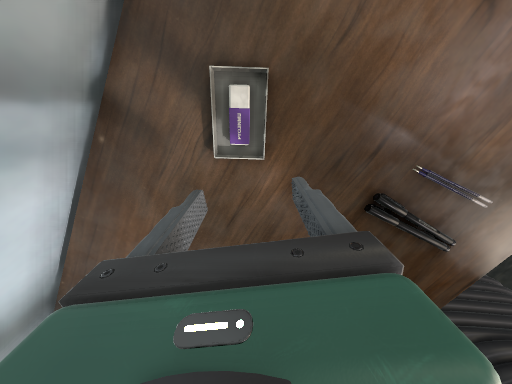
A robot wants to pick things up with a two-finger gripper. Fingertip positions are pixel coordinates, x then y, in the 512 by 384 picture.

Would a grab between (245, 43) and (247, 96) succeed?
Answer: Yes

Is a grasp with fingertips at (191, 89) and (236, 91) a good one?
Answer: Yes

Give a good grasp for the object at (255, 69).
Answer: [[204, 115], [225, 116]]

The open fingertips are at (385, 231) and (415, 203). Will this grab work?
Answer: Yes

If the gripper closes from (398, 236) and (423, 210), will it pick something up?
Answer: Yes

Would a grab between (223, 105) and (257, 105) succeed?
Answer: Yes

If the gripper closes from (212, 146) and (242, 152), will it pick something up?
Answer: No

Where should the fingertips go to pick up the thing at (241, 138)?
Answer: [[223, 118], [258, 117]]

